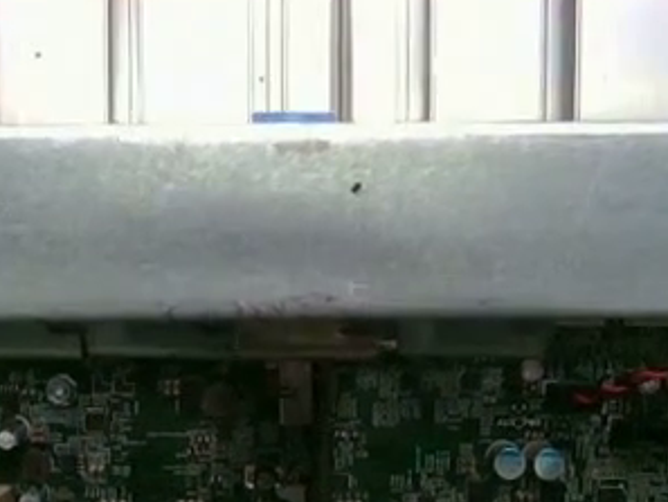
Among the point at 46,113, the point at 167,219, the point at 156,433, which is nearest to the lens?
the point at 167,219

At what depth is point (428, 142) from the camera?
0.079 meters

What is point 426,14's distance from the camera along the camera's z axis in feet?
0.836

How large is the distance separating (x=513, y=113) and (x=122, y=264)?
19.3 cm

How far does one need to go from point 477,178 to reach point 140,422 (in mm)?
164

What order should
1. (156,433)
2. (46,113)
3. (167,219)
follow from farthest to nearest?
(46,113), (156,433), (167,219)

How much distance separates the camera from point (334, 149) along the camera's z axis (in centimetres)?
7.8

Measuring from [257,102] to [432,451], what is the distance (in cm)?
10.5

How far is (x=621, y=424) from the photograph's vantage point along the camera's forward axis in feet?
0.750

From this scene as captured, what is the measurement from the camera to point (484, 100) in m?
0.252

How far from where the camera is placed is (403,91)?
0.251 metres

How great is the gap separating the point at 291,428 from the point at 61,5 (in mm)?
131

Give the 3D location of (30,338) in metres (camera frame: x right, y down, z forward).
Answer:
(-0.041, 0.012, 0.115)

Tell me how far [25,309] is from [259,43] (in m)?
0.186

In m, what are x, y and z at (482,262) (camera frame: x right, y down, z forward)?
(0.013, 0.001, 0.078)

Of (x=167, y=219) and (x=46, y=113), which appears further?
(x=46, y=113)

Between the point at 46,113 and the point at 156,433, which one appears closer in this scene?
the point at 156,433

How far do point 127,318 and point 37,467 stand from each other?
0.530ft

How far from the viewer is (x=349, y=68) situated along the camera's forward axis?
251 millimetres

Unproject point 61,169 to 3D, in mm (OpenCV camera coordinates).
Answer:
(-23, -7, 76)

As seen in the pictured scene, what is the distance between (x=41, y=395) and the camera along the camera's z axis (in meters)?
0.221

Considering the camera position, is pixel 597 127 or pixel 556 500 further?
pixel 556 500

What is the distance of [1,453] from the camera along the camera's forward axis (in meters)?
0.218
